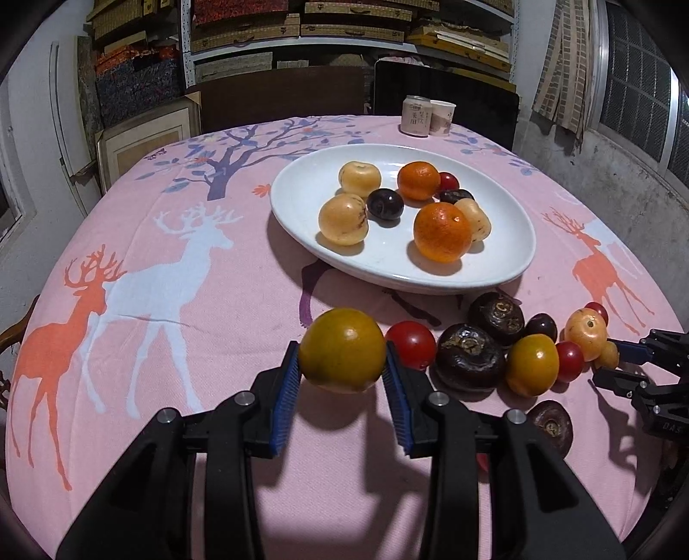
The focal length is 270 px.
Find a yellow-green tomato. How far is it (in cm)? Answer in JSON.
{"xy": [342, 350], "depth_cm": 9.6}
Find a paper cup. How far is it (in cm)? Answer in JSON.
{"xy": [442, 117], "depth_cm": 48.2}
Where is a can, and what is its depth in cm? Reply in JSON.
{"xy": [416, 116], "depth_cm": 46.6}
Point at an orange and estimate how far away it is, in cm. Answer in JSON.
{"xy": [442, 231], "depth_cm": 17.8}
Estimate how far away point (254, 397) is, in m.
0.078
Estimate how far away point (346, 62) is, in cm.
104.4
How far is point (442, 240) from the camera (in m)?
0.179
